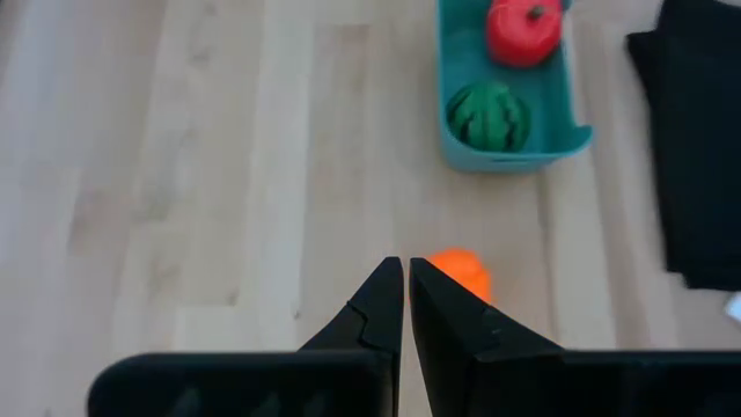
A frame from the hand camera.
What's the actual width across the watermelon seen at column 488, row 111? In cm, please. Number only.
5.7
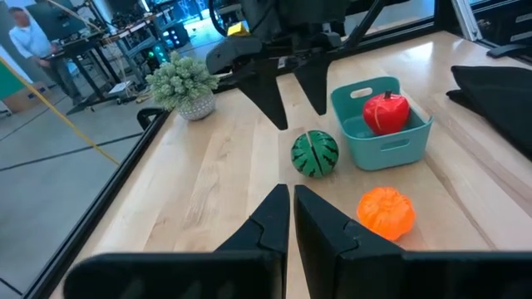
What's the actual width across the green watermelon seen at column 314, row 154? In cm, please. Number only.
5.9
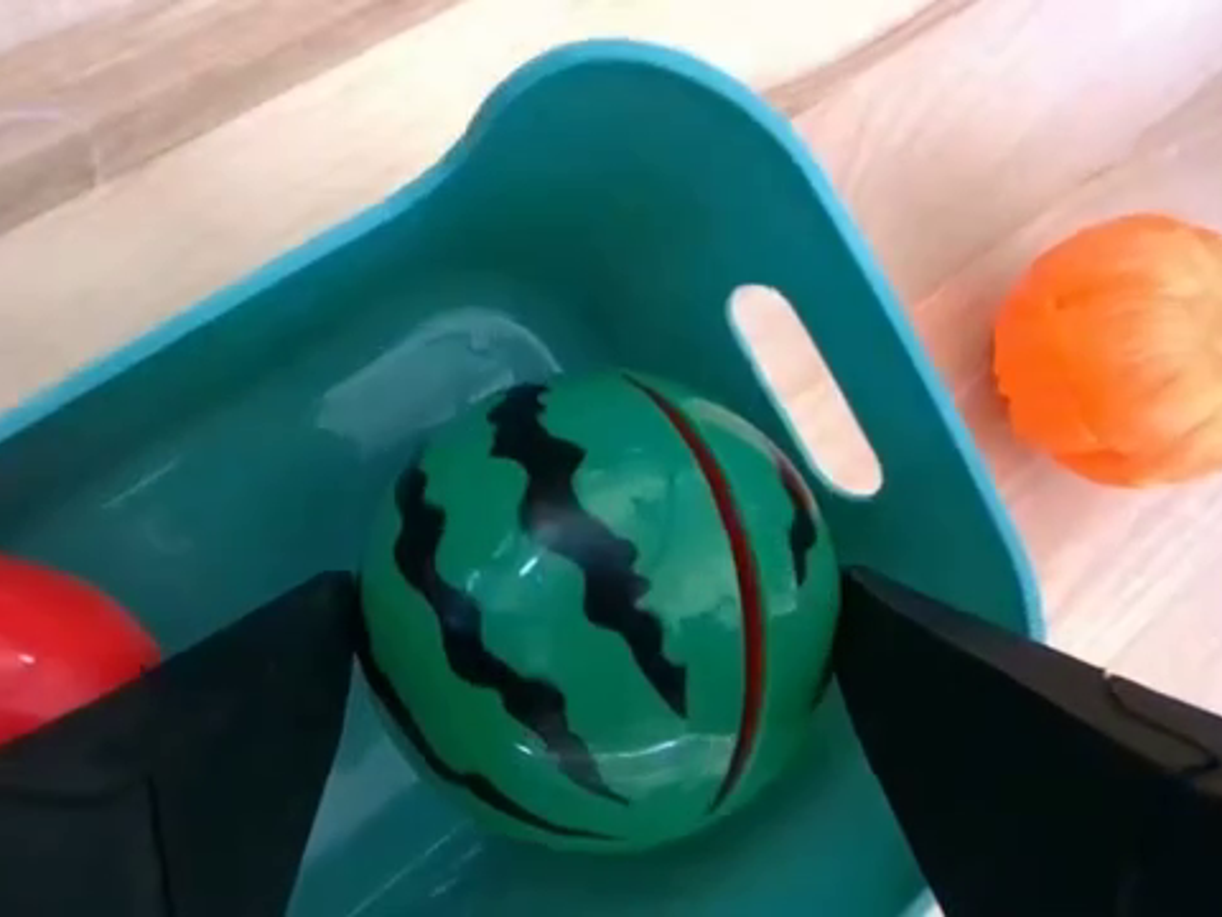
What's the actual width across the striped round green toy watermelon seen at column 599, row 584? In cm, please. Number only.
5.5
